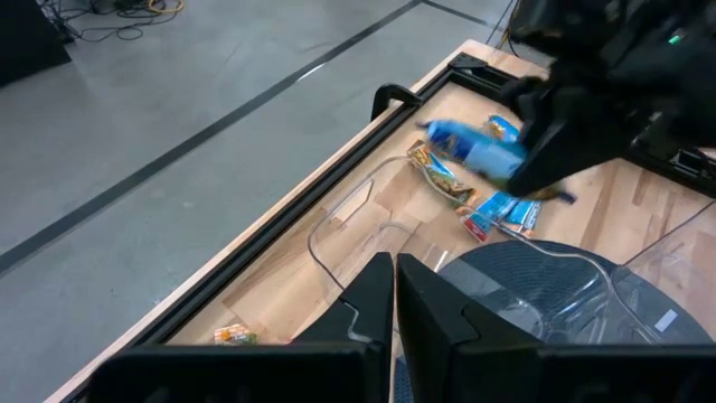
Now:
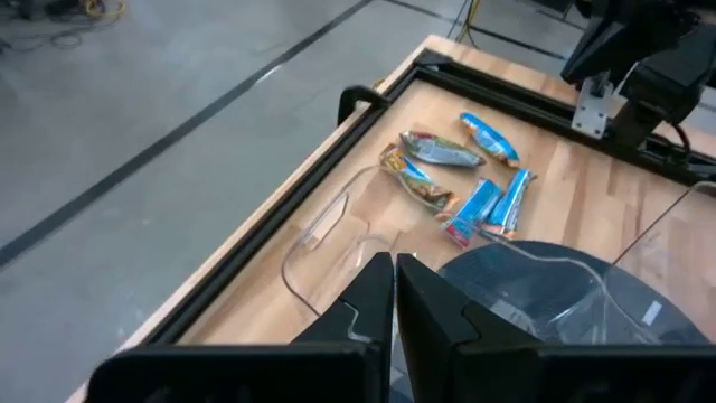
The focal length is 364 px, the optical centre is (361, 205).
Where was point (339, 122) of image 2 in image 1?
[372, 119]
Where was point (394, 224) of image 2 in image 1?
[415, 214]
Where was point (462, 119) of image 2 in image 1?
[491, 121]
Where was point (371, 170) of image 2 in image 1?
[398, 161]
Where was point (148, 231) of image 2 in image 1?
[187, 213]
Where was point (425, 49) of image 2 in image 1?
[461, 53]
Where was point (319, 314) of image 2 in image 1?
[341, 288]
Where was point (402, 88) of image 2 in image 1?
[435, 89]
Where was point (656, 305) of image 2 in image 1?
[671, 313]
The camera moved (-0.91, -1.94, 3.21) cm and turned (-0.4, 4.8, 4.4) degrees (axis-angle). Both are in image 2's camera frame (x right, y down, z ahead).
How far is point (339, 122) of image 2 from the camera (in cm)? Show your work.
Same point in image 1: (372, 119)
Lens distortion: small
With the camera's turn undone = (372, 119) rotated by (0.4, -4.8, -4.4) degrees = (335, 117)
Shift in y = 117 - 122 = -5 px, too small to triangulate
Depth ≈ 62.7 cm
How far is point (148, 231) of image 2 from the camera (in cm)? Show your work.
Same point in image 1: (187, 213)
Lens distortion: small
With the camera's turn undone = (187, 213) rotated by (0.4, -4.8, -4.4) degrees = (149, 226)
Shift in y = 226 - 231 = -5 px, too small to triangulate
Depth ≈ 138.5 cm
